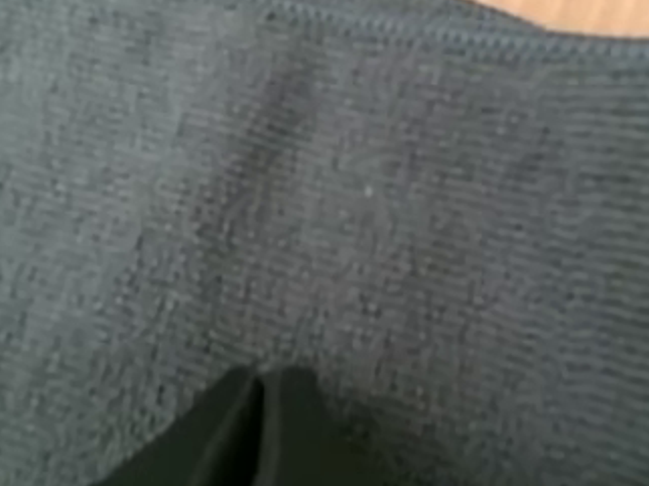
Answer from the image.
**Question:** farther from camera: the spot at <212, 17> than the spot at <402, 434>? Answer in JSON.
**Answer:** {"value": true}

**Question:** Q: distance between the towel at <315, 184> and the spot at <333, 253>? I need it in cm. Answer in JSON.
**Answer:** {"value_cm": 1.2}

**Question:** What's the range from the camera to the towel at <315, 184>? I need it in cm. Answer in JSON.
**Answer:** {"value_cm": 13.3}

